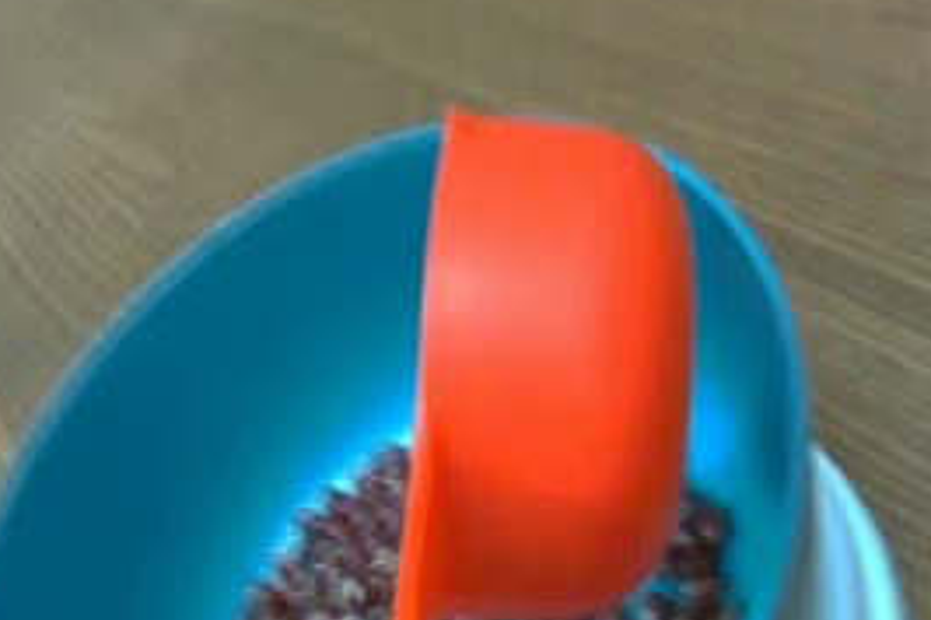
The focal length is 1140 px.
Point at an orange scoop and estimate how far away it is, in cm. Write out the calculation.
Location: (561, 260)
Edge pixels: (417, 427), (682, 453)
Apparent span = √((682 − 417)² + (453 − 427)²) = 266 px
True span ≈ 2.8 cm
Distance = focal length × true span / apparent span = 1140 × 2.8 / 266 = 12.0 cm
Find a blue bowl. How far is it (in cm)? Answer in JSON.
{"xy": [232, 397], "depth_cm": 26.7}
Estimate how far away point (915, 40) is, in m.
0.332
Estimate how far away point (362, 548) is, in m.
0.259
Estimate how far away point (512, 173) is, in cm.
11.7
